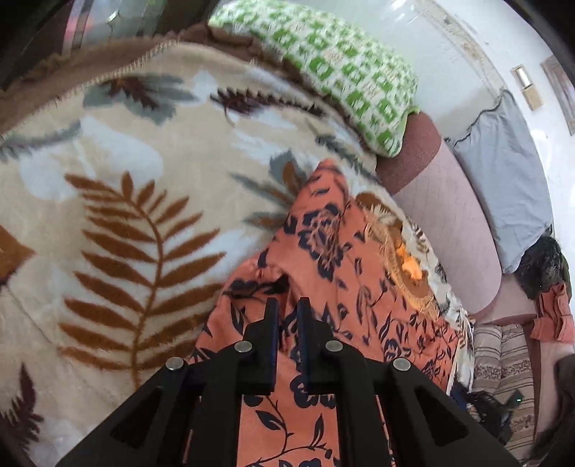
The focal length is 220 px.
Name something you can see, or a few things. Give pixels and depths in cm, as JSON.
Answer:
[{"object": "blanket", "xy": [143, 172], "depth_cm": 14.8}, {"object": "green pillow", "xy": [344, 75], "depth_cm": 30.4}]

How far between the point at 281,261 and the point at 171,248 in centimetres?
8.2

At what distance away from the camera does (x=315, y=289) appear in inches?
6.71

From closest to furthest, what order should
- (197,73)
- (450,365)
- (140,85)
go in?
(140,85) → (197,73) → (450,365)

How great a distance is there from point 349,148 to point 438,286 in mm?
382

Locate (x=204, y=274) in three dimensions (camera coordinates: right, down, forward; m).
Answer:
(-0.059, 0.020, 0.149)

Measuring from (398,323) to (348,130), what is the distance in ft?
1.131

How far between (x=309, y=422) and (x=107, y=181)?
0.253 m

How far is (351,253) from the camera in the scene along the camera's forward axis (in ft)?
0.801

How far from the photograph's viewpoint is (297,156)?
27.7cm

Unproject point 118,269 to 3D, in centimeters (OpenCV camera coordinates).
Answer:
(-11.0, 1.5, 11.2)

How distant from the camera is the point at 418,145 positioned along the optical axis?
0.430 m

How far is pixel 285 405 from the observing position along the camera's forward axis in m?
0.135

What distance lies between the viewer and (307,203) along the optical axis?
210 millimetres

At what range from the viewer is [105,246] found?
0.111 m

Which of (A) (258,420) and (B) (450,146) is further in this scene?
(B) (450,146)

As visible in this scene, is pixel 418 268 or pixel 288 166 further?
pixel 418 268

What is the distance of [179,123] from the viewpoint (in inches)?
7.49
